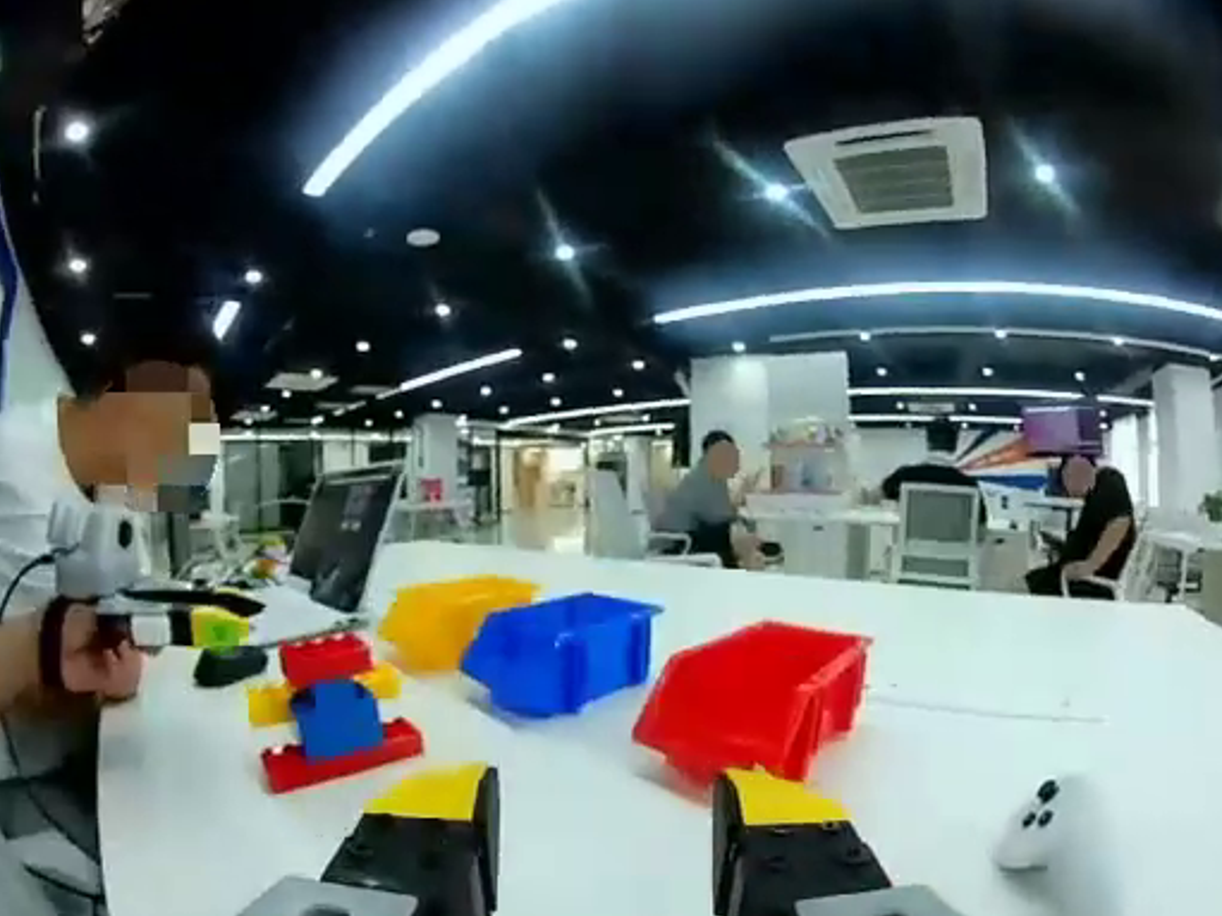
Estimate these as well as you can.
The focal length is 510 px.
[request] If this photo were flipped top-to-bottom, on which side of centre would the laptop be: right or left?
[reply] Left
[request] If the camera focused exactly on the black mouse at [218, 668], would the laptop be blurred because it lies behind the focus or in front of the focus?
[reply] Behind the focus
[request] If you guide a person sharing the camera's view toward the black mouse by clock directions, with 12 straight ahead, is it closer to 9 o'clock or 3 o'clock?
[reply] 9 o'clock
[request] A helper must lay a rope straight from the camera to one object. Which requires the shortest rope, the black mouse or the laptop?
[reply] The black mouse
